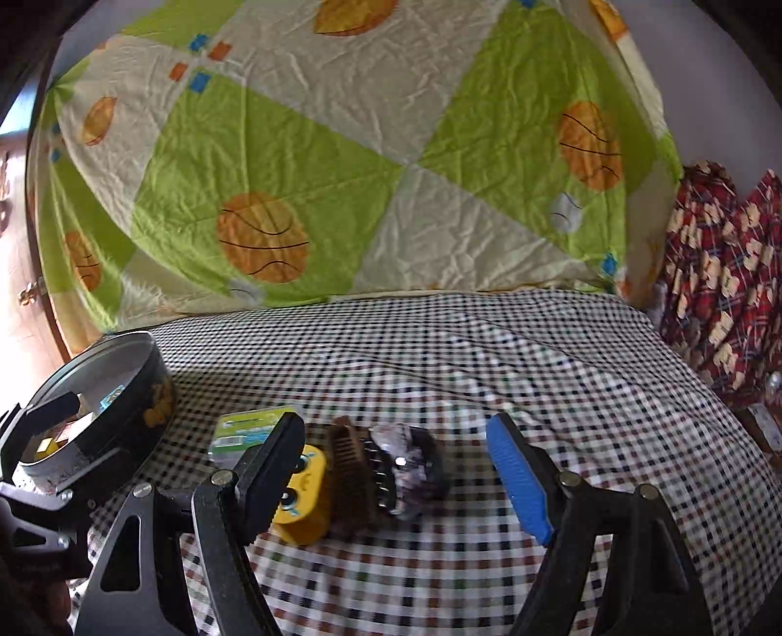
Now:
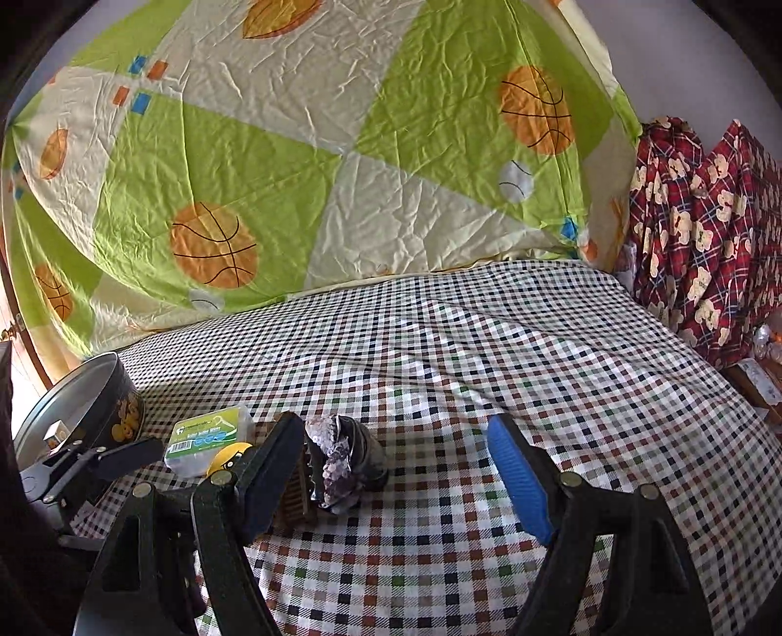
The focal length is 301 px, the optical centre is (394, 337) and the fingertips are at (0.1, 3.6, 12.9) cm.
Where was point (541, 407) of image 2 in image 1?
[583, 432]
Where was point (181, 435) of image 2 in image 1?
[229, 429]
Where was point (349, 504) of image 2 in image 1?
[416, 512]
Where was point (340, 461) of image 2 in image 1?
[414, 470]
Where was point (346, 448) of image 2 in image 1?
[420, 458]
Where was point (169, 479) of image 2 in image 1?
[208, 473]
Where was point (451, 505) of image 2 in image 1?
[507, 515]
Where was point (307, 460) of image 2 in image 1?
[373, 466]
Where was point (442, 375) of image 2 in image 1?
[495, 395]
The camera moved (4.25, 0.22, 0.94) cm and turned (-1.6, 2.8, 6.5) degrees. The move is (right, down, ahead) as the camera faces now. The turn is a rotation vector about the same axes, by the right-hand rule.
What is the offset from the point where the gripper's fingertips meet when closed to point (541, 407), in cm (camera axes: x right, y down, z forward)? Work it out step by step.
Match in image 1: (583, 432)
Lens distortion: too large to triangulate
Depth by eye ≈ 20.3 cm
Right of the camera ≈ 11.1 cm
Down from the camera ≈ 5.3 cm
From the fingertips = (right, down, depth) - fingertips = (11.1, 5.3, 20.3) - (0.1, 3.6, 12.9) = (11.0, 1.7, 7.4) cm
Between the fingers? no
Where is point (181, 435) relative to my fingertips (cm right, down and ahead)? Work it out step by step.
Match in image 1: (229, 429)
Lens distortion: too large to triangulate
Depth by eye ≈ 19.3 cm
Right of the camera ≈ -17.6 cm
Down from the camera ≈ 8.1 cm
From the fingertips = (right, down, depth) - fingertips = (-17.6, 8.1, 19.3) - (0.1, 3.6, 12.9) = (-17.7, 4.5, 6.4) cm
Between the fingers? no
